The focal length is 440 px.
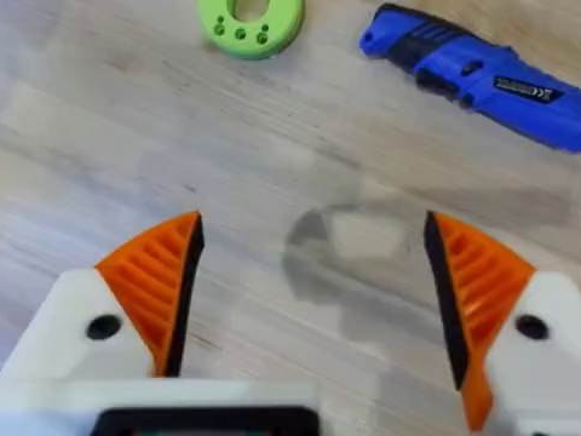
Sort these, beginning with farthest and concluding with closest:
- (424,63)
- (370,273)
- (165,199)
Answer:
1. (165,199)
2. (370,273)
3. (424,63)

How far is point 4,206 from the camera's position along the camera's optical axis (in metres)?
0.44

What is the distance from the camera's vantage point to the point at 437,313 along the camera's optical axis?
382 millimetres

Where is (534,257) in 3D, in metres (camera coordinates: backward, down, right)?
(-0.367, 0.034, 0.207)

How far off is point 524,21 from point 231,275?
0.34 metres

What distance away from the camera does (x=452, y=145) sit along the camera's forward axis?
14.70 inches

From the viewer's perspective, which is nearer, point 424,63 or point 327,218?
point 424,63

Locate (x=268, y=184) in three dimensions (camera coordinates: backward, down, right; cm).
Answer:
(-40.1, -3.0, -2.0)

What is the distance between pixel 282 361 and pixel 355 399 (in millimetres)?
73

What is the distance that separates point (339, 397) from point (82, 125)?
0.35 m

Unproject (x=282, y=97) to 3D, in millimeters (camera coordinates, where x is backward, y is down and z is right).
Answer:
(-395, -108, -7)

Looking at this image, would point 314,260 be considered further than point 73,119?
No

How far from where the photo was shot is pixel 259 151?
15.78 inches

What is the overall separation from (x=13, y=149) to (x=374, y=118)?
1.131 feet

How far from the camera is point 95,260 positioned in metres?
0.43

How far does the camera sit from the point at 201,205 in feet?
1.35

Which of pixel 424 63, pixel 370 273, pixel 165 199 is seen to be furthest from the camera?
pixel 165 199

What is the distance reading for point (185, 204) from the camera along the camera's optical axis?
0.41m

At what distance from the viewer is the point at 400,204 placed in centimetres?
38.3

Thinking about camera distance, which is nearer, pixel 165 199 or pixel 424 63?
pixel 424 63

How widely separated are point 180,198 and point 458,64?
0.864ft

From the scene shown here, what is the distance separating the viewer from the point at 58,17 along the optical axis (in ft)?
1.39

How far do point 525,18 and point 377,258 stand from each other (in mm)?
238
